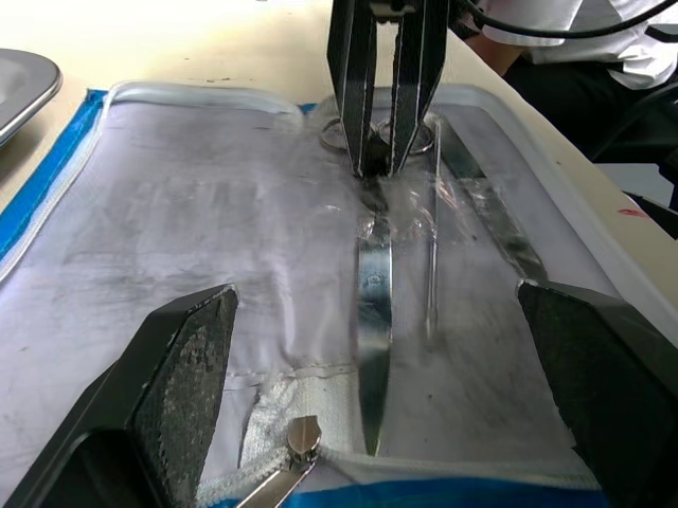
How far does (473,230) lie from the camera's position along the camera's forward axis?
5.34 inches

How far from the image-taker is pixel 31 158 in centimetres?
16.1

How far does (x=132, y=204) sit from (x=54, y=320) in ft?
0.162

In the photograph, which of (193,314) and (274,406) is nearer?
(193,314)

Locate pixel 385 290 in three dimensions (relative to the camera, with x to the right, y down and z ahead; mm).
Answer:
(13, 11, 120)

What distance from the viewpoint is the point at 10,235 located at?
12.7 cm

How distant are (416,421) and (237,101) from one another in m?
0.164

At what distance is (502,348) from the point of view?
10.7cm

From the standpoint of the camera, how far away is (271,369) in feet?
0.335

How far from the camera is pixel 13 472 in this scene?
8.4cm

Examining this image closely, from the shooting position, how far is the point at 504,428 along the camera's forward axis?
0.092 m

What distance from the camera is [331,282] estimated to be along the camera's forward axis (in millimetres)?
122

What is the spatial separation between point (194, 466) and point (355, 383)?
4.1 cm

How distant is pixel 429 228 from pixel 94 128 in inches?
5.76

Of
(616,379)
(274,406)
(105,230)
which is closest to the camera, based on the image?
(616,379)

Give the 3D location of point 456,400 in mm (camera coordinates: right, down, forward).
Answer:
(27, 35, 97)

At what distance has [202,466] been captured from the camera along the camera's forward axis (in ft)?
0.255

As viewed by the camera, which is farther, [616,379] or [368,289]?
[368,289]

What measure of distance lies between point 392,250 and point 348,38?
7.1 centimetres

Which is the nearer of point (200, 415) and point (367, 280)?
point (200, 415)

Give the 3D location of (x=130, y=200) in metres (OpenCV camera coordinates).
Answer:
(-0.074, -0.019, 0.146)

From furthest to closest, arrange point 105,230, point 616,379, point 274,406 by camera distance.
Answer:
point 105,230 > point 274,406 > point 616,379

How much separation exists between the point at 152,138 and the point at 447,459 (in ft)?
0.534
